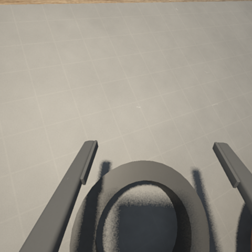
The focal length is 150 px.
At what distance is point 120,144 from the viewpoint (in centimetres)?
16.0

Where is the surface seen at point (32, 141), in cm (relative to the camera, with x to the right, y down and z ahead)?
(-8.4, 1.4, 14.7)

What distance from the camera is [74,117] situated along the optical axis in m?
0.161

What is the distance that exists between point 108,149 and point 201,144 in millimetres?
109

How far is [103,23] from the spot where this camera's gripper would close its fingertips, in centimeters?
19.1

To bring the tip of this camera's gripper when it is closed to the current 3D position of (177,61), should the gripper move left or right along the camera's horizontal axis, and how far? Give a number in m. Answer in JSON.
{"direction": "right", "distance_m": 0.053}

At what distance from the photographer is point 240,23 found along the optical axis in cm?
28.0

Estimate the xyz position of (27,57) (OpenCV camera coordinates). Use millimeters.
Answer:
(-105, -74, 174)

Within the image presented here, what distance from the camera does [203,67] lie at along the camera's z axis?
0.725ft

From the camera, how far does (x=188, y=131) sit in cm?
18.0

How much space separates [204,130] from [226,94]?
7.5 cm

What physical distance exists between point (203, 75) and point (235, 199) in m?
0.164

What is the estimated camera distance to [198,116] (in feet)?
0.622

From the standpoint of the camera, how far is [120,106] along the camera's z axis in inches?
6.87

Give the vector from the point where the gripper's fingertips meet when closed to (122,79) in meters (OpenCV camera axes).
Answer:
(-0.025, -0.069, 0.082)

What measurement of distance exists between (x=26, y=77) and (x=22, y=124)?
0.167 feet

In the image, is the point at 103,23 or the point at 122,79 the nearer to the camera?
the point at 122,79

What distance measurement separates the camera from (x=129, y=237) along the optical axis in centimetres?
13.4

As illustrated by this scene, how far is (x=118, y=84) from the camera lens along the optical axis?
0.602 ft

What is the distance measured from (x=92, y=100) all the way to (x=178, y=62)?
13.4 centimetres

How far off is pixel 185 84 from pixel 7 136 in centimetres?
20.5

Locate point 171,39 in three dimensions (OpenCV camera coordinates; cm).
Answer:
(6.9, -13.0, 22.7)
